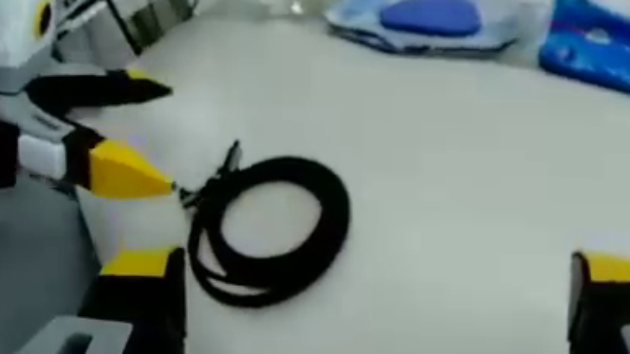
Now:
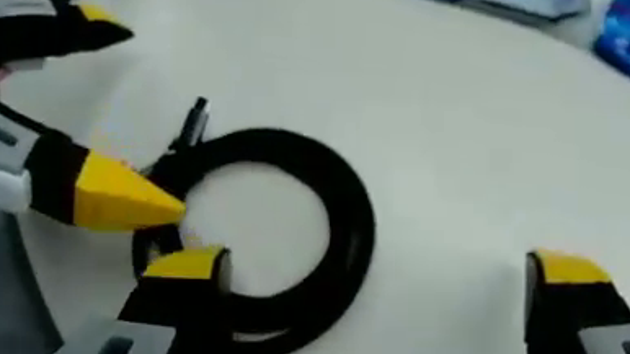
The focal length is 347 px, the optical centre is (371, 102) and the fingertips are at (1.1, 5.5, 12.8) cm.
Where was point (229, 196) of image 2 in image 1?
[257, 205]
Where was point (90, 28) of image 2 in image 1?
[134, 85]
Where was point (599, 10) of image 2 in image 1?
[542, 31]
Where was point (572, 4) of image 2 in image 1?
[512, 32]
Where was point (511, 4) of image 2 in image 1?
[464, 45]
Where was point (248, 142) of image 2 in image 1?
[273, 168]
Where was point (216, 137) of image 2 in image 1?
[249, 166]
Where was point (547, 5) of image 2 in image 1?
[493, 39]
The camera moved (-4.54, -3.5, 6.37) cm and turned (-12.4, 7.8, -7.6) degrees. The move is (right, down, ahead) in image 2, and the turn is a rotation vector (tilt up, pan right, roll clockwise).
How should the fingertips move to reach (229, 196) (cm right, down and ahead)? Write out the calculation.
Same point in image 1: (257, 205)
Lens distortion: noticeable, but triangulation still works here
With the camera's turn undone = (257, 205) rotated by (12.4, -7.8, 7.6) degrees = (199, 111)
Shift in y = 111 - 196 = -85 px
Pixels from centre = 111 - 102 = 9 px
Depth = (focal length * move down - pixels from centre * move ahead) / shift = (347 * (-3.5) - 9 * 6.37) / (-85) = (-1214.5 - 57.33) / (-85) = -1271.83 / (-85) = 15.0 cm
Right of the camera: about -6.7 cm
Down from the camera: about 4.4 cm
From the fingertips = (right, down, depth) - fingertips = (-6.7, 4.4, 15.0) - (1.1, 5.5, 12.8) = (-7.8, -1.1, 2.2) cm
Would closing now pinch that exact spot? no
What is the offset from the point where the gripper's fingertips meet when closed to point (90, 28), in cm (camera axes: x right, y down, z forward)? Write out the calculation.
Same point in image 1: (134, 85)
Lens distortion: too large to triangulate
Depth by eye: about 16.0 cm
Right of the camera: about -17.6 cm
Down from the camera: about -4.7 cm
From the fingertips = (right, down, depth) - fingertips = (-17.6, -4.7, 16.0) - (1.1, 5.5, 12.8) = (-18.7, -10.2, 3.2) cm
Would closing now pinch that exact spot? no
